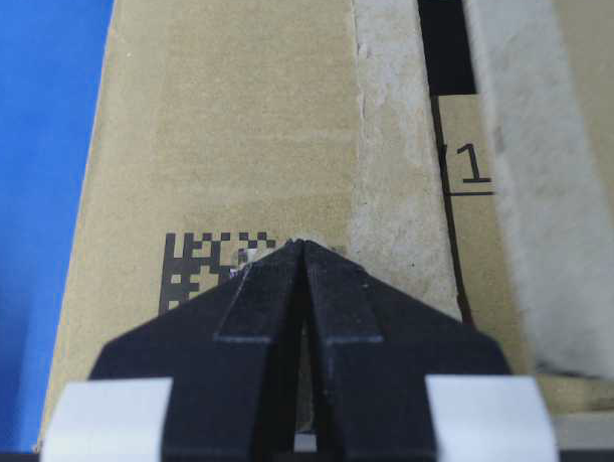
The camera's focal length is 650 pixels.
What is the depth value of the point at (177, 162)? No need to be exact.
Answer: about 18 cm
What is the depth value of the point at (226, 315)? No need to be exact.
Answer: about 11 cm
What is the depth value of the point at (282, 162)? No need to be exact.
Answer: about 18 cm
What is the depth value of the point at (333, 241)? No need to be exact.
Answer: about 17 cm
